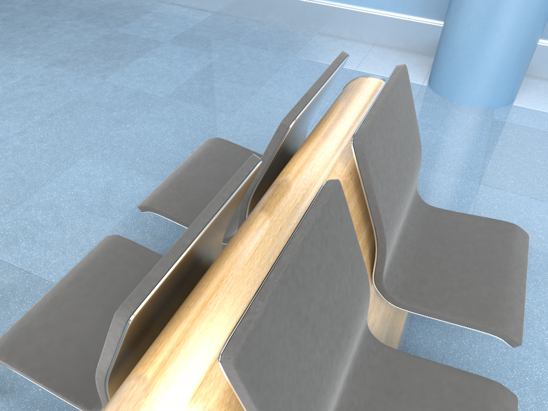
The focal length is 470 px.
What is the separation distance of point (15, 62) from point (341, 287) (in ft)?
10.8

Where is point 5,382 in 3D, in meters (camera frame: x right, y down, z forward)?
(-0.90, 0.59, 1.58)

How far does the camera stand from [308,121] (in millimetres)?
1658

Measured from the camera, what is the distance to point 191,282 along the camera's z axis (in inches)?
48.3

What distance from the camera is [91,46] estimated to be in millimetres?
3625

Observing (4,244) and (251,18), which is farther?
(251,18)

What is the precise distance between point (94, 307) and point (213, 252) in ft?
1.25

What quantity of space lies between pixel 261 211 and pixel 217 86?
2.28m

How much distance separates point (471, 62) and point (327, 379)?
259 centimetres

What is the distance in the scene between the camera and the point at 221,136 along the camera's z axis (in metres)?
2.75

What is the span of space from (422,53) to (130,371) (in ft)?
11.2

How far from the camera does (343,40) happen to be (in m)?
3.87

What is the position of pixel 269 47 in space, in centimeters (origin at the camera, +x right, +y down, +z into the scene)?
(-3, -124, 372)

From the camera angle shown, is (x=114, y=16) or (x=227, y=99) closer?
(x=227, y=99)

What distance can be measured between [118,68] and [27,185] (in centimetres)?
134

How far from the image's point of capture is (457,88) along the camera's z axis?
3.09m

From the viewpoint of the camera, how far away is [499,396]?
117cm

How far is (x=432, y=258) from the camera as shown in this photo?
155 centimetres

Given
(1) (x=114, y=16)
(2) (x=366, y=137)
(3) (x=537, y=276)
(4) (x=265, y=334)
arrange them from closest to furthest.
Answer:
(4) (x=265, y=334) → (2) (x=366, y=137) → (3) (x=537, y=276) → (1) (x=114, y=16)

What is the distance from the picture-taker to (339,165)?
1255 mm

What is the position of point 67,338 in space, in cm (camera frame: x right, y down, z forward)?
(-55, 35, 127)

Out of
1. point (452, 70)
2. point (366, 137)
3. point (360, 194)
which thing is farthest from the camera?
point (452, 70)

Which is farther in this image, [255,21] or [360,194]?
[255,21]
